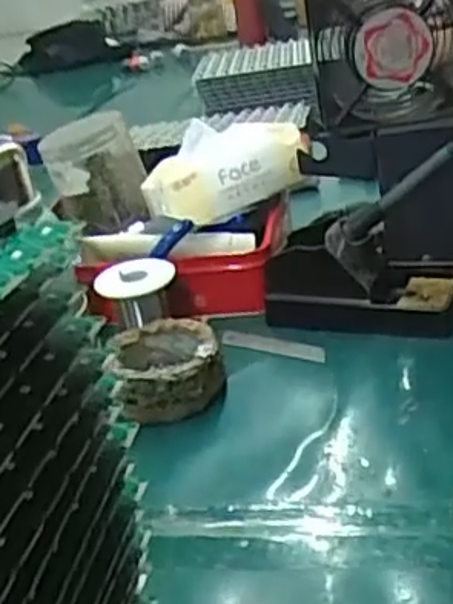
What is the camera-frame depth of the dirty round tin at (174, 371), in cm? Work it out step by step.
Opposite edges: (111, 367), (226, 367)
Physical size across the line of sight ~ 8.4 cm
Size in the image = 226 - 111 = 115 px
Focal length ~ 860 px
Depth = focal length * physical size / size in the image = 860 * 8.4 / 115 = 62.8 cm
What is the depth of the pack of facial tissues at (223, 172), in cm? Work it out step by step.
Opposite edges: (149, 173), (301, 178)
Physical size across the line of sight ~ 14.0 cm
Size in the image = sqrt((301 - 149)**2 + (178 - 173)**2) = 152 px
Depth = focal length * physical size / size in the image = 860 * 14.0 / 152 = 79.2 cm
